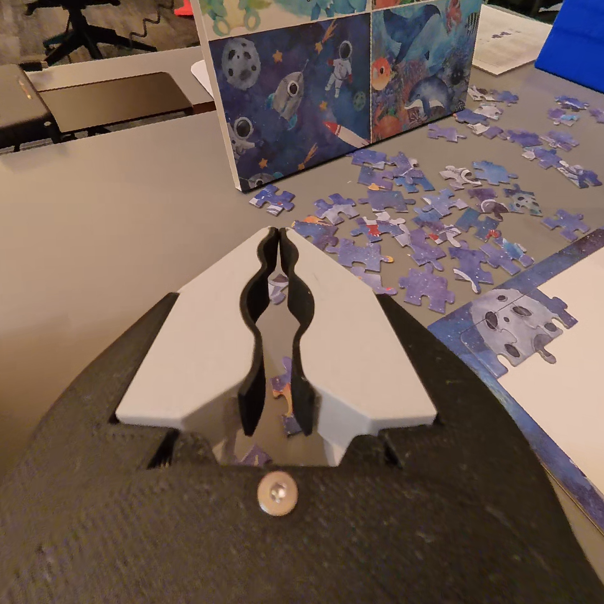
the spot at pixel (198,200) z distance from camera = 27.0 cm.
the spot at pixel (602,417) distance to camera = 20.8 cm.
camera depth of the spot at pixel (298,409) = 8.4 cm.
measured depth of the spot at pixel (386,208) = 28.7 cm.
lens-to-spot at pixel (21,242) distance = 23.0 cm.
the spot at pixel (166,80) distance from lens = 37.3 cm.
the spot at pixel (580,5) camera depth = 40.2 cm.
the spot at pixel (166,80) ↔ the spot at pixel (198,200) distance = 22.8 cm.
